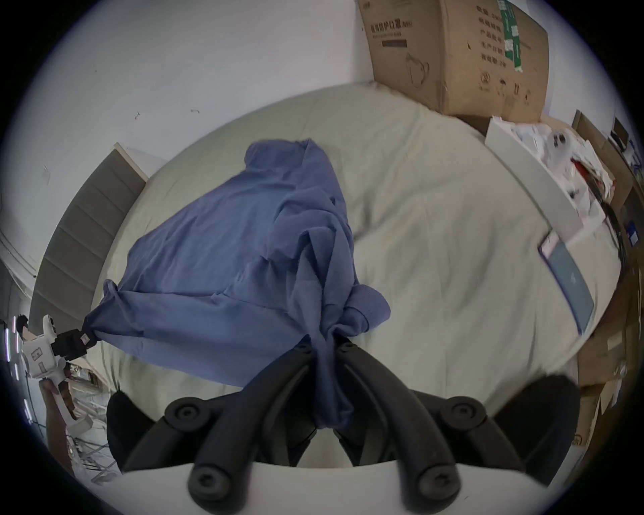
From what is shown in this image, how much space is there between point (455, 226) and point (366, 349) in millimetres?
178

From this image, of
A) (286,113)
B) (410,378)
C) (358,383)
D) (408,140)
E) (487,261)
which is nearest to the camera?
(358,383)

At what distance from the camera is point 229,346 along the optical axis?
17.1 cm

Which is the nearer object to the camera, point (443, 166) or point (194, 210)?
point (443, 166)

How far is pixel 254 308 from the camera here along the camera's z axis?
17.9 cm

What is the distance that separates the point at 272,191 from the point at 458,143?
370 mm

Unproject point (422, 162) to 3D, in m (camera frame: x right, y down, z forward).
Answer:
(0.166, -0.158, 0.260)

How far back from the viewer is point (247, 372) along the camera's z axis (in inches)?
6.16

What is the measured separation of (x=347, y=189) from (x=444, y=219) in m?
0.14

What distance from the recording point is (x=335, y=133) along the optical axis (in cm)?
36.0

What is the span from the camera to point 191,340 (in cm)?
17.9

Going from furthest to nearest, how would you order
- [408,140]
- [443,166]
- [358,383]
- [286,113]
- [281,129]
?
[286,113]
[281,129]
[408,140]
[443,166]
[358,383]

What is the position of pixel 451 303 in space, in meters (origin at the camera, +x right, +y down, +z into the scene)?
(0.128, 0.045, 0.157)

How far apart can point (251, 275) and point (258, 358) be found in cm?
8.6

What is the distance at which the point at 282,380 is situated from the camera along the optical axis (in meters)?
0.07

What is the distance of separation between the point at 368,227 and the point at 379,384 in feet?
0.60

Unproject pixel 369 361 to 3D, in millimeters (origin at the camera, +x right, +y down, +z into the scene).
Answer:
(22, 48, 78)

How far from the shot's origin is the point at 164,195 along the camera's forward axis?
1.594 feet

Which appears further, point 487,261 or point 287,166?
point 287,166

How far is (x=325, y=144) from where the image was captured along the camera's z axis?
343 millimetres

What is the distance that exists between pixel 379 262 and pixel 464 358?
0.13m

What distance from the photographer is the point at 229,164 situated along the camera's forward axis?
0.41 metres

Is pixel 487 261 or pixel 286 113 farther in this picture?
pixel 286 113
